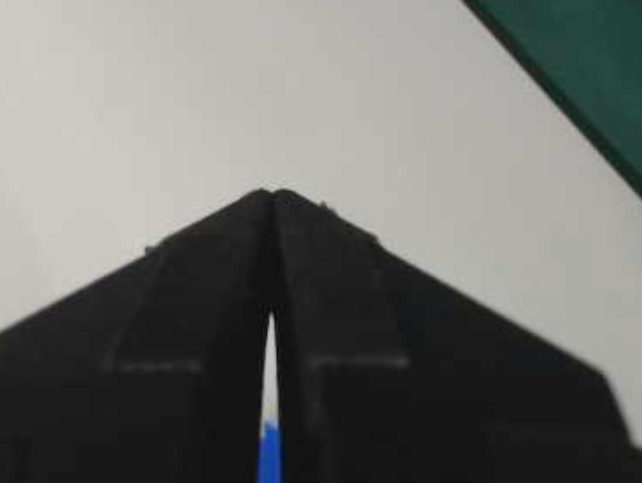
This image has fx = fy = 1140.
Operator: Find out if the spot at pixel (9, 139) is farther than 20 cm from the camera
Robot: Yes.
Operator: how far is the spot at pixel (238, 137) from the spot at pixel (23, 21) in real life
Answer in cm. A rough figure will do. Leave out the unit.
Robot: 10
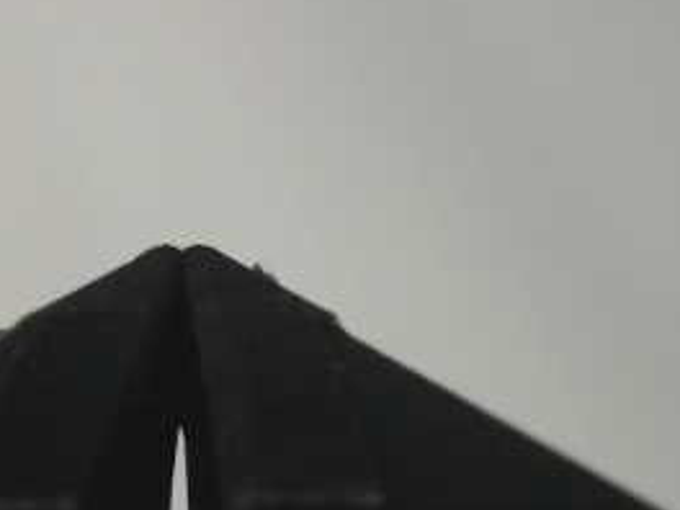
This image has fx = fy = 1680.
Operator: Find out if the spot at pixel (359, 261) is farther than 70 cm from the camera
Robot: No.
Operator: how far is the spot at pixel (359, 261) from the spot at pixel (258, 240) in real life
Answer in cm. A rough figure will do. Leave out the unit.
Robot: 2
